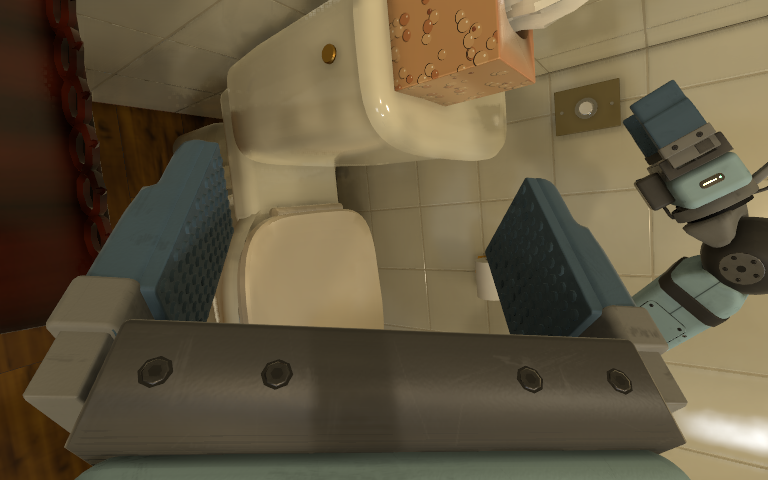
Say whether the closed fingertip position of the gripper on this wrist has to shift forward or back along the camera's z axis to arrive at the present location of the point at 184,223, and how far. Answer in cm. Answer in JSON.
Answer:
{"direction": "back", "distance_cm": 4.3}

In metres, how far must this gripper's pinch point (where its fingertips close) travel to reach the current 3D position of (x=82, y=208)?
0.173

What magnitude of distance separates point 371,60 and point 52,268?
0.329 m

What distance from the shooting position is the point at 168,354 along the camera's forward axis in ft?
0.195

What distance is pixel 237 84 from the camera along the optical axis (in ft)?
1.972

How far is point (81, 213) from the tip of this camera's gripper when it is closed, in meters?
0.178

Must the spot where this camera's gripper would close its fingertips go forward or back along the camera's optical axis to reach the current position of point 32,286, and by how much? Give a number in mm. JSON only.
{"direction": "forward", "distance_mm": 60}

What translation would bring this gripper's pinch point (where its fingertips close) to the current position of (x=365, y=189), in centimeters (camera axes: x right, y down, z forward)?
(-6.0, -16.1, 117.6)

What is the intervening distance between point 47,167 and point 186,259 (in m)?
0.170

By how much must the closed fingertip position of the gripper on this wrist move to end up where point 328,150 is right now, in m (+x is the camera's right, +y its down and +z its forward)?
(-0.074, -0.114, 0.405)

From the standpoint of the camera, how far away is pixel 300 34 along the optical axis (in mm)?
480

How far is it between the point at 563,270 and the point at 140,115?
3.509 feet

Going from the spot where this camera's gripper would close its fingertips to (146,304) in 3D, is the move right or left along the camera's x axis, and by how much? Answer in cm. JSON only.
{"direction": "left", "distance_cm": 4.5}

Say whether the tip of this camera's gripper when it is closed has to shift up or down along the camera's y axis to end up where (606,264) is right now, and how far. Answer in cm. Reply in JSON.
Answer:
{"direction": "down", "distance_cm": 1.8}

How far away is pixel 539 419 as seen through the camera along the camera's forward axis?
0.062 m

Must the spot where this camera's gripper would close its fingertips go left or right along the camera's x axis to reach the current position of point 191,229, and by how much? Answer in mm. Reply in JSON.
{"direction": "left", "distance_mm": 42}

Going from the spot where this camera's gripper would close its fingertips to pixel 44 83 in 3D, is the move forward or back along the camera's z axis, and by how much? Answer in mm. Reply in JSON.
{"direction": "forward", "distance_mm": 65}

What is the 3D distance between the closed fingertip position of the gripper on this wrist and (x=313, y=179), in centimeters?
71.3

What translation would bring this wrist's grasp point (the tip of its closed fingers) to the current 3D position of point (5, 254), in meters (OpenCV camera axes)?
(-0.178, 0.019, 0.052)

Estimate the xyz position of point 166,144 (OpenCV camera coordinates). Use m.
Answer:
(-0.547, -0.240, 0.957)
